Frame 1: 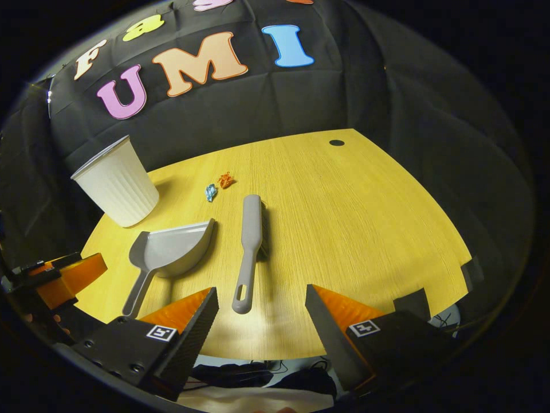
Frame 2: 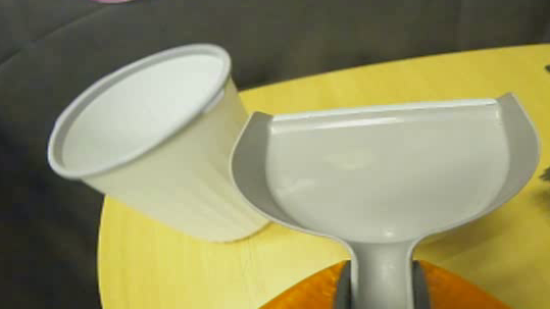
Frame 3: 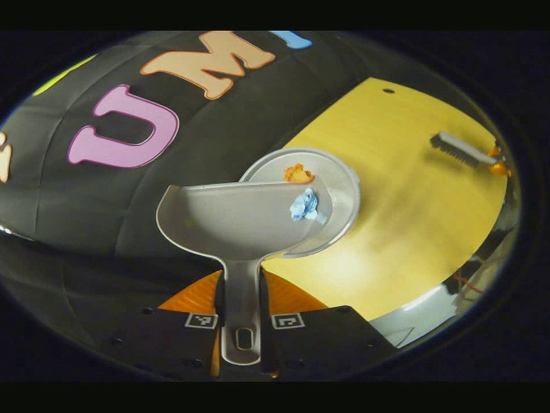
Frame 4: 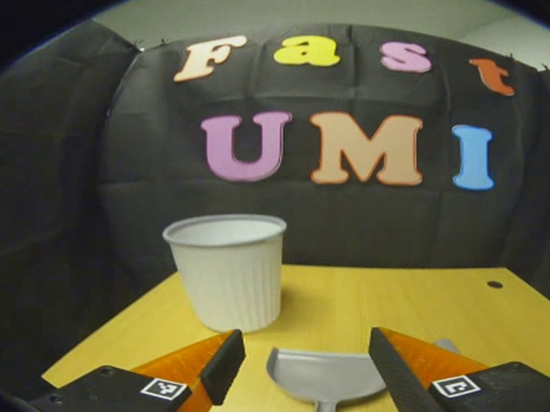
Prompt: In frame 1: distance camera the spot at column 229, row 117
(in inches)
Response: 27.0

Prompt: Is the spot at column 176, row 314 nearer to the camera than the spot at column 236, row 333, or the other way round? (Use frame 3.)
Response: spot at column 176, row 314

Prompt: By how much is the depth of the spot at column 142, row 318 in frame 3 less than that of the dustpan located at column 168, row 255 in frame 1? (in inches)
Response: 12.3

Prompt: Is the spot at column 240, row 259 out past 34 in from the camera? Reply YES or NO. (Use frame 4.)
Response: NO

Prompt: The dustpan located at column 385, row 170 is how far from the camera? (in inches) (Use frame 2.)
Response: 7.5

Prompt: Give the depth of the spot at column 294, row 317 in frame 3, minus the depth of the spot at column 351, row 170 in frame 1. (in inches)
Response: -16.4

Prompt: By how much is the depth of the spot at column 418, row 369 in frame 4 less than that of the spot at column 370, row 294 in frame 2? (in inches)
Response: 1.6

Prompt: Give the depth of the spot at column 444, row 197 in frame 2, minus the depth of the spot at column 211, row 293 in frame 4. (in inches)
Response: -9.3

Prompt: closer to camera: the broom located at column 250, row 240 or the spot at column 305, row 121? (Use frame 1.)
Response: broom located at column 250, row 240

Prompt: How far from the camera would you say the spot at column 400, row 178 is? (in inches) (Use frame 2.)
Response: 7.3

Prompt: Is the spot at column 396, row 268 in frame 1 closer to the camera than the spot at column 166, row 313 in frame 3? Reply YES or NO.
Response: NO

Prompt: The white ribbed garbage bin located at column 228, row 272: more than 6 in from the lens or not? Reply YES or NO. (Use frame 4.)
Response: YES

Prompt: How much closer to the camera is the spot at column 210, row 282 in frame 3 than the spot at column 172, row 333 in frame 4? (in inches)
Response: 12.2

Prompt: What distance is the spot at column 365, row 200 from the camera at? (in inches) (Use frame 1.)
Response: 15.2

